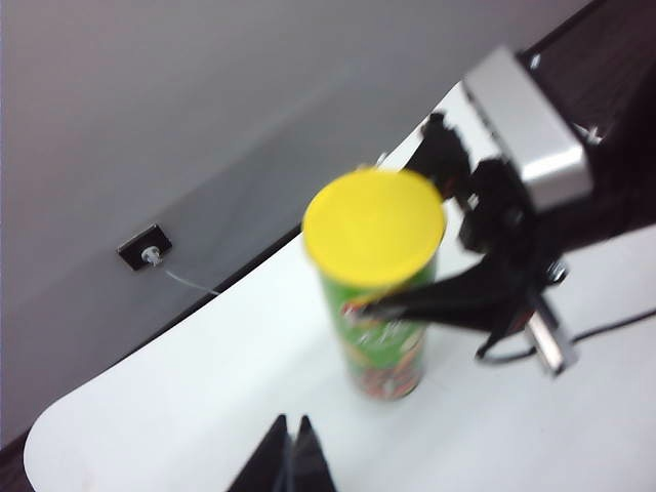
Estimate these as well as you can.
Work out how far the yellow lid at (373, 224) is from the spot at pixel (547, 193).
Looks like 3.2 inches.
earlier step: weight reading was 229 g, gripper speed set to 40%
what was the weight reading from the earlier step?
229 g
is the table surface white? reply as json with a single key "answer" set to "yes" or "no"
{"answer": "yes"}
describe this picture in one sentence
a black and silver robotic hand holds a green container with a yellow lid above a white table, with a grey wall or panel behind it.
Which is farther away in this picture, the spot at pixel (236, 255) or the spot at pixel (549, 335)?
The spot at pixel (236, 255) sits farther back.
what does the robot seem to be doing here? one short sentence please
a robot hand seems to be gripping a container over a white table.
